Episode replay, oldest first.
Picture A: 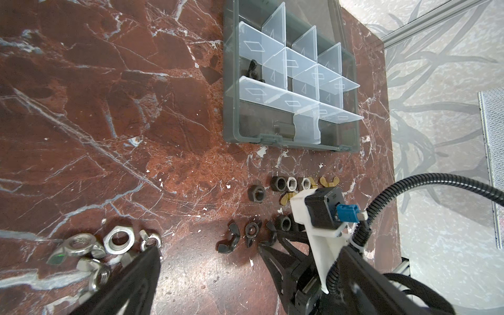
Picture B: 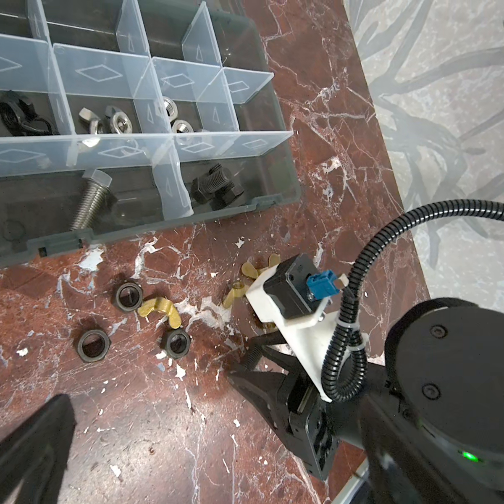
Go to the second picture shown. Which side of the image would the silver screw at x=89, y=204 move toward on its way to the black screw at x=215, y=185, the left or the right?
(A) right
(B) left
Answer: (A)
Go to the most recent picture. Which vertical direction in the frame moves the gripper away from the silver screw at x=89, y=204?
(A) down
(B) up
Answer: (A)
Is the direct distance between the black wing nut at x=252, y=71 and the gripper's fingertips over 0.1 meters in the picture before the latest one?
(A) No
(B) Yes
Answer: (B)
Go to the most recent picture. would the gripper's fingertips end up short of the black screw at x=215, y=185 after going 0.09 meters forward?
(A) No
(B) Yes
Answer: (B)
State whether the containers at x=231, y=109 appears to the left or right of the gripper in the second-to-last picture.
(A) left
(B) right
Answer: (A)
